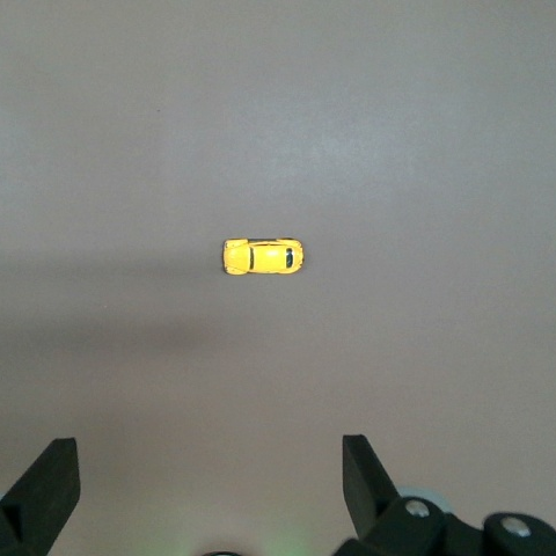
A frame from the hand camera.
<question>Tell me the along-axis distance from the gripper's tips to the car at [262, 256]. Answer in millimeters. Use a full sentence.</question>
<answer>The fingertips would draw level with the car at [262, 256] after a forward move of 418 mm.</answer>
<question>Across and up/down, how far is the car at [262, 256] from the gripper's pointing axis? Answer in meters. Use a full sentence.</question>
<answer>The gripper should go 0.041 m to the right and 0.041 m up.</answer>
